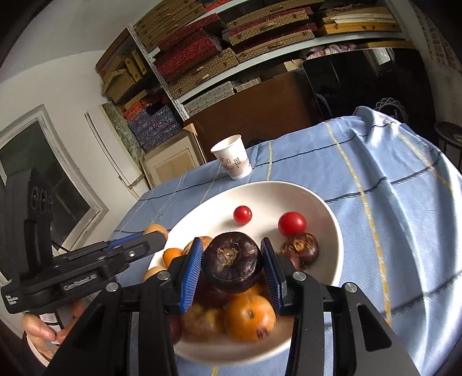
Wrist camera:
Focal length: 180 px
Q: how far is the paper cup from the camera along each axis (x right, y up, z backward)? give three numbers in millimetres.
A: -4, 92, -356
